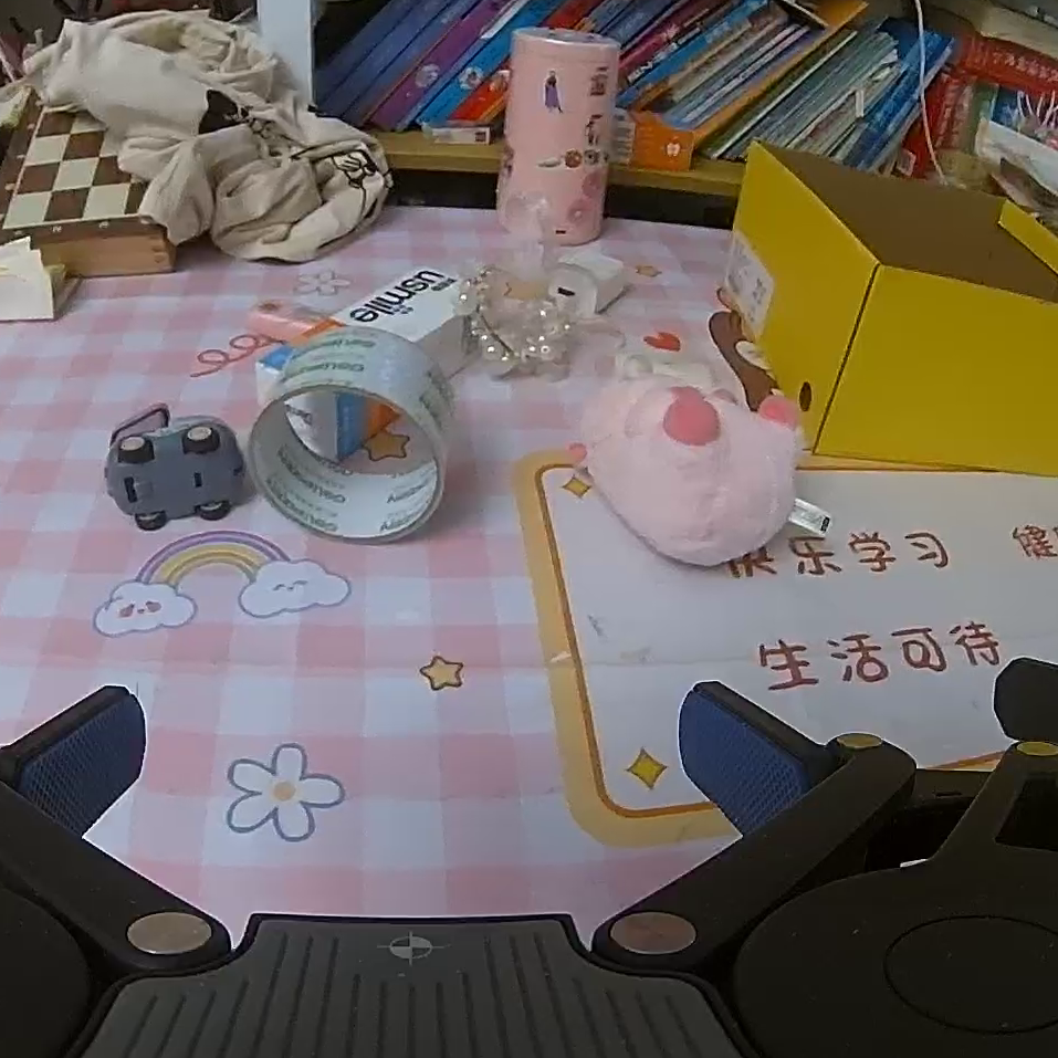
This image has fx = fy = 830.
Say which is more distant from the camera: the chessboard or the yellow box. chessboard
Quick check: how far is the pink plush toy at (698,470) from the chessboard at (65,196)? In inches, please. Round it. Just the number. 19
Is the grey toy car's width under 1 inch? no
